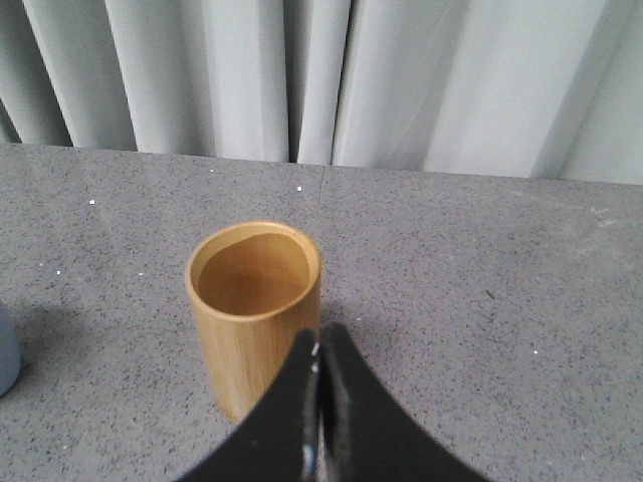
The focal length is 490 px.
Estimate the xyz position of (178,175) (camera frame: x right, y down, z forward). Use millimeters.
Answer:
(-163, -63, 577)

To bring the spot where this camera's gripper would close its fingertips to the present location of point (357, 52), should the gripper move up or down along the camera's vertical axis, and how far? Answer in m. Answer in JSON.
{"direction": "up", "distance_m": 0.213}

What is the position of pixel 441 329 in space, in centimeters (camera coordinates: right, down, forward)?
(10.5, 8.5, 42.0)

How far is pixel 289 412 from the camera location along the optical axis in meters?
0.077

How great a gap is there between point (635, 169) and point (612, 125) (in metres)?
0.064

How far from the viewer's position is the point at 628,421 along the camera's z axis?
1.187 ft

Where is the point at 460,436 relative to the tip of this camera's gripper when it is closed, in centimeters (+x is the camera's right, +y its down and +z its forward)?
(9.7, 11.4, 23.5)

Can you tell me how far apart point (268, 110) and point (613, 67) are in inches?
14.93

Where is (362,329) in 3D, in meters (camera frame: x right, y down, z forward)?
(0.037, 0.085, 0.418)

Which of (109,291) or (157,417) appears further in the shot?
(109,291)

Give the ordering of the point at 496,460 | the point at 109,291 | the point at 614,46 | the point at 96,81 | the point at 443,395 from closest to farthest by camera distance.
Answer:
the point at 496,460
the point at 443,395
the point at 109,291
the point at 614,46
the point at 96,81

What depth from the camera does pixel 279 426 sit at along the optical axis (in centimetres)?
7.4

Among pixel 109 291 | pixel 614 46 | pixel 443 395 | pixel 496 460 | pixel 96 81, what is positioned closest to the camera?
pixel 496 460

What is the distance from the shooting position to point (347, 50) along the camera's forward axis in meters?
0.520

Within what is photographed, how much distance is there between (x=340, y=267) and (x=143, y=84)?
0.304m

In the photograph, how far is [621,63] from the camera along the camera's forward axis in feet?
1.759

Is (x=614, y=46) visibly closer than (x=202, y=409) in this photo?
No

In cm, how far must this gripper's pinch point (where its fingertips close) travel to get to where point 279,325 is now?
15.6

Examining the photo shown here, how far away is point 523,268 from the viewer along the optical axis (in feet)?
1.568

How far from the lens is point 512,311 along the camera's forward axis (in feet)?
1.433

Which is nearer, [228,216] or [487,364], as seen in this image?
[487,364]

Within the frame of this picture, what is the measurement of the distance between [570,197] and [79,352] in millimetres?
520

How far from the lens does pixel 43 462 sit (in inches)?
12.99

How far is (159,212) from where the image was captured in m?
0.525

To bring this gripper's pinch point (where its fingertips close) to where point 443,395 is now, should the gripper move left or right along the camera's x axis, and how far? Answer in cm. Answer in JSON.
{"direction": "right", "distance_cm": 9.2}

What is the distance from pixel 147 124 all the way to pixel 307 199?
0.215 meters

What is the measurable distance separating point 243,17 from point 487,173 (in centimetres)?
33.7
